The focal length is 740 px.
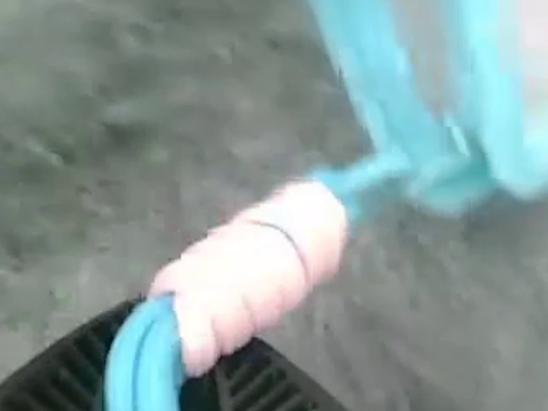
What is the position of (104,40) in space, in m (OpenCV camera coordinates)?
(-0.052, -0.051, 0.225)

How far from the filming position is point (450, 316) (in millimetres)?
249

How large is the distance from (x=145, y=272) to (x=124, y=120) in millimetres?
47

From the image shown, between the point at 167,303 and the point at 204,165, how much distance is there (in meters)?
0.12

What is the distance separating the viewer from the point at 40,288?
0.21 m

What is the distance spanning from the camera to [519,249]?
0.845ft

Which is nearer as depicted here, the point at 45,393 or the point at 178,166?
the point at 45,393

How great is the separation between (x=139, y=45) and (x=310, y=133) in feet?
0.20

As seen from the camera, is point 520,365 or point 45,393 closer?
point 45,393

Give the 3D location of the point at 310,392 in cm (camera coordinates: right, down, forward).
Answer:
(0.5, 2.7, 10.8)

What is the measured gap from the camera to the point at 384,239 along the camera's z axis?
24.5cm

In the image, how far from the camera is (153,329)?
0.366 ft

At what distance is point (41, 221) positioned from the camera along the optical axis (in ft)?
0.71

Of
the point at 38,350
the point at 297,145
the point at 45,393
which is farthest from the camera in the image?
the point at 297,145

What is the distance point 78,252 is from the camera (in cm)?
21.9

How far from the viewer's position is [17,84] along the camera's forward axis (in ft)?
0.71

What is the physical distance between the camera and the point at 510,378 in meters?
0.25

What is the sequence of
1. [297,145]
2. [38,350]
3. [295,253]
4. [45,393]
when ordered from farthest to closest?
[297,145] → [38,350] → [295,253] → [45,393]

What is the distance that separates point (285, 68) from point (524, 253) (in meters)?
0.10

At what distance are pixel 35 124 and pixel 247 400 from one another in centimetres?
13.9

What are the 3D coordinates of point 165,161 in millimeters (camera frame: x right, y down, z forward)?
(-34, -14, 227)

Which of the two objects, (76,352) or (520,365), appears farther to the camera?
(520,365)
